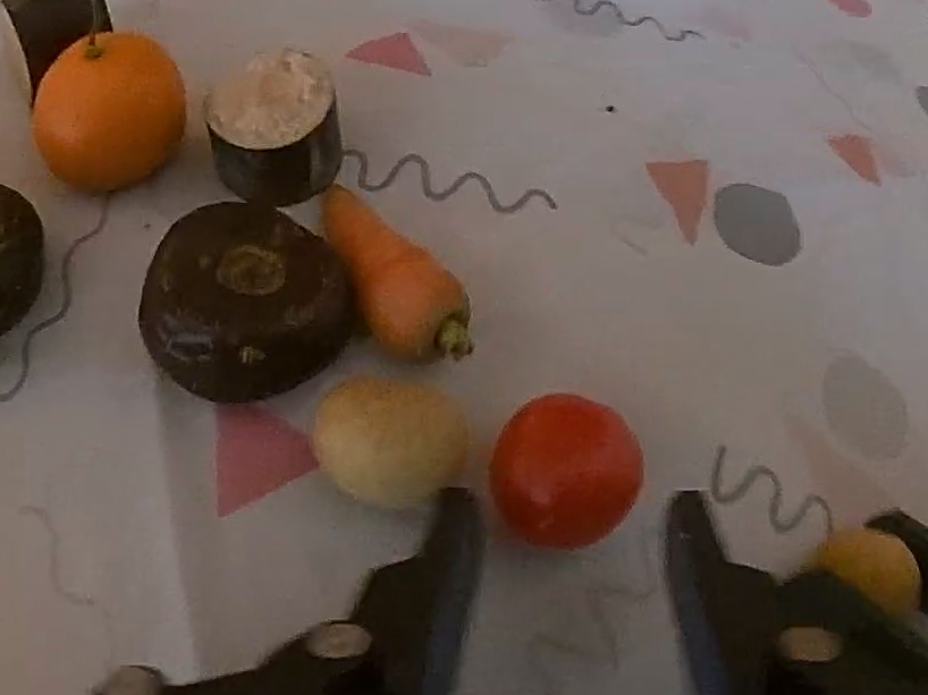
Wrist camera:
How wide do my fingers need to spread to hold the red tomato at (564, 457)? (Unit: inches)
1.1
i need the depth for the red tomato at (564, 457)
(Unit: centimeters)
12.2
